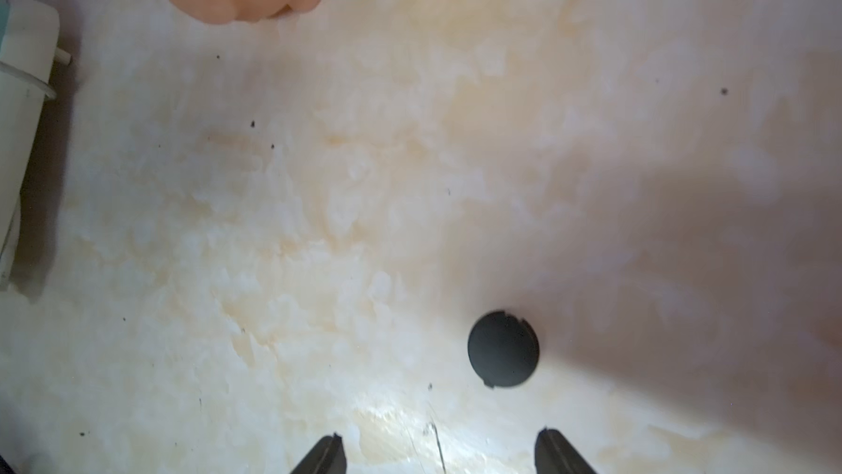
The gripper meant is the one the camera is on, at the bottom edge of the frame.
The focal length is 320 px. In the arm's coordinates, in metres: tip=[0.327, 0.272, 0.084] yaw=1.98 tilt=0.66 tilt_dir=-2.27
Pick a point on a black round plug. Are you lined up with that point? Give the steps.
Black round plug: pixel (504, 349)
Going straight down, the gripper lands at: (488, 393)
Error right in the image ~ 0.009 m
Error up in the image ~ 0.021 m
Image right, in the arm's axes = (cos(yaw), sin(yaw)) = (cos(1.98), sin(1.98)) = (-0.398, 0.917)
Image up, in the arm's axes = (-sin(yaw), cos(yaw)) = (-0.917, -0.398)
Move = error right * image right + error up * image up = 0.009 * (-0.398, 0.917) + 0.021 * (-0.917, -0.398) = (-0.023, 0.000) m
Target = tip + move = (0.327, 0.272) + (-0.023, 0.000) = (0.304, 0.272) m
Length of the move = sqrt((-0.023)**2 + 0.000**2) = 0.023 m
Lined up (within 0.02 m)? 0.023 >= 0.02, so no
